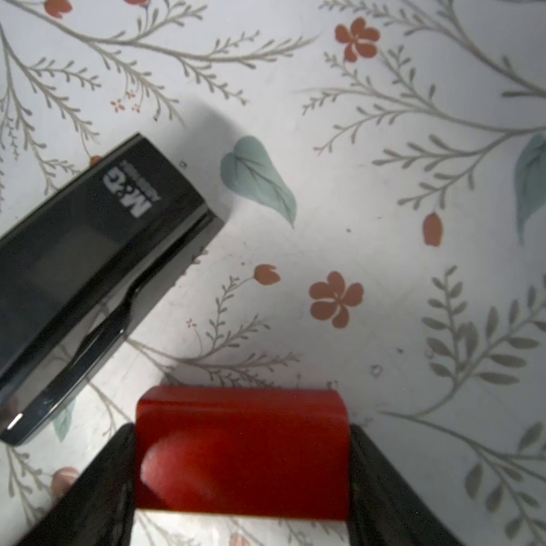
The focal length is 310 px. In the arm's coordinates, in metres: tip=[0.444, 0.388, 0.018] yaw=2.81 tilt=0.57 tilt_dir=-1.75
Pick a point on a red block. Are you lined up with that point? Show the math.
Red block: at (243, 452)
Spot straight below the gripper: (245, 442)
Offset right in the picture ~ 0.000 m
Offset up in the picture ~ 0.002 m
Picture right, in the arm's axes = (cos(yaw), sin(yaw)) = (cos(2.81), sin(2.81)) = (-0.946, 0.326)
Picture up, in the arm's axes = (-sin(yaw), cos(yaw)) = (-0.326, -0.946)
Move = offset right * picture right + offset up * picture up = 0.000 * (-0.946, 0.326) + 0.002 * (-0.326, -0.946) = (-0.001, -0.002) m
New position = tip + move = (0.444, 0.388) + (-0.001, -0.002) = (0.443, 0.386) m
Length of the move = sqrt((-0.001)**2 + (-0.002)**2) = 0.002 m
Lined up (within 0.02 m)? 0.002 < 0.02, so yes
